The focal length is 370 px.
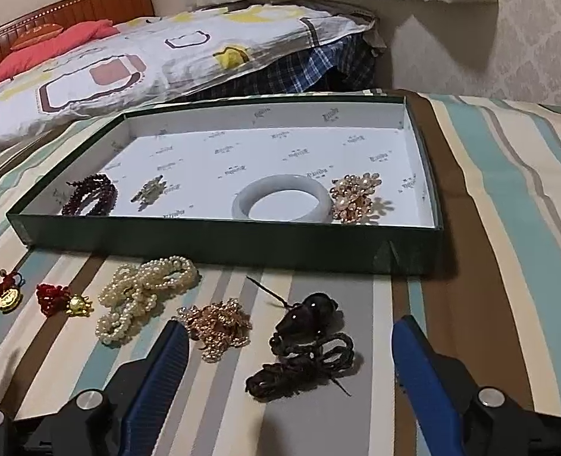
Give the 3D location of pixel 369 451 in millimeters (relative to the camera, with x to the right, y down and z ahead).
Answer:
(36, 90, 125)

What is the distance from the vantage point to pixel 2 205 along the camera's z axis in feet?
1.131

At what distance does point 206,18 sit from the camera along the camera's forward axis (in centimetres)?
115.3

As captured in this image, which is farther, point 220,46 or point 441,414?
point 220,46

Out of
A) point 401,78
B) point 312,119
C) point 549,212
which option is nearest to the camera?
point 549,212

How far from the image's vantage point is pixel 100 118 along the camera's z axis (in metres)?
0.538

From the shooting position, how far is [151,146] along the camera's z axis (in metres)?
0.389

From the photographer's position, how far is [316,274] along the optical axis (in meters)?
0.210

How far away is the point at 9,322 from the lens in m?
0.199

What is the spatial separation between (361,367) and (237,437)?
0.065 meters

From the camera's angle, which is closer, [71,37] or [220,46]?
[220,46]

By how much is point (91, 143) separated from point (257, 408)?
0.336 meters

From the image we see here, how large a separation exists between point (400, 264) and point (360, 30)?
926 mm

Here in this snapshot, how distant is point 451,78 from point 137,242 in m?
0.917

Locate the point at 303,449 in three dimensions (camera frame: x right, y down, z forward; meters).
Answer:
(0.009, 0.091, 0.130)

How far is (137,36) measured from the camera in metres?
1.182

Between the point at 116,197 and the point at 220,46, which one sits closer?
the point at 116,197

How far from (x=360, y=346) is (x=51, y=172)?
31.6 centimetres

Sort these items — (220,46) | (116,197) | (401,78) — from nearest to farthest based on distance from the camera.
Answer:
(116,197) < (220,46) < (401,78)

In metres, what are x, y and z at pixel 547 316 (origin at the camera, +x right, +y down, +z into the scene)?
(0.146, 0.048, 0.156)

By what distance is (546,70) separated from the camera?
60.3 cm

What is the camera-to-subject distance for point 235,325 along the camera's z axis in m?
0.182

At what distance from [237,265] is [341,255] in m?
0.064
